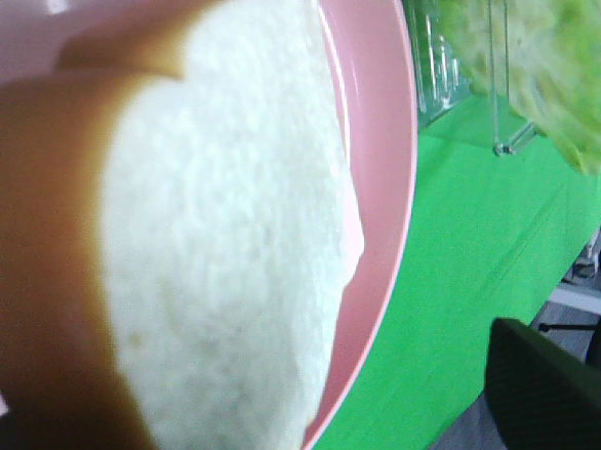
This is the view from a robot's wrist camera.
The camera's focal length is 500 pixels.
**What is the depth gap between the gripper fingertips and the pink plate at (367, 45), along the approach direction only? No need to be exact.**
Around 3 inches

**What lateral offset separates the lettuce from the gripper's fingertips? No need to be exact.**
Right by 3 inches

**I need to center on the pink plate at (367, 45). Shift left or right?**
Right

